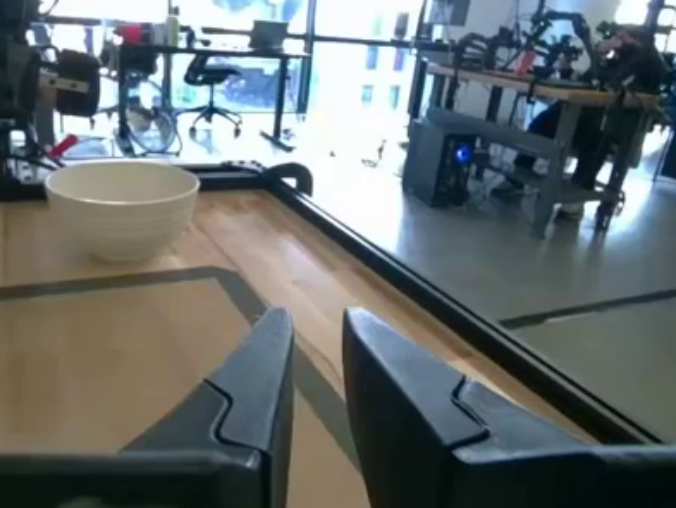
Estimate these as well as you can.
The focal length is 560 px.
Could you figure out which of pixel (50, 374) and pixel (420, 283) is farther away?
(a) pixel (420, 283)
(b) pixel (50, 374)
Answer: (a) pixel (420, 283)
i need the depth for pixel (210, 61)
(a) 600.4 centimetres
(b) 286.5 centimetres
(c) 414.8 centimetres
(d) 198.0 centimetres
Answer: (c) 414.8 centimetres
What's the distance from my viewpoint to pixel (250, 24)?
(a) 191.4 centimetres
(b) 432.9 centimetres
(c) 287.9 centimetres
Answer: (b) 432.9 centimetres
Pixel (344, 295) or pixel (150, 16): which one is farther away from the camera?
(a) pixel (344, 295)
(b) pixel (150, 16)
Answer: (b) pixel (150, 16)
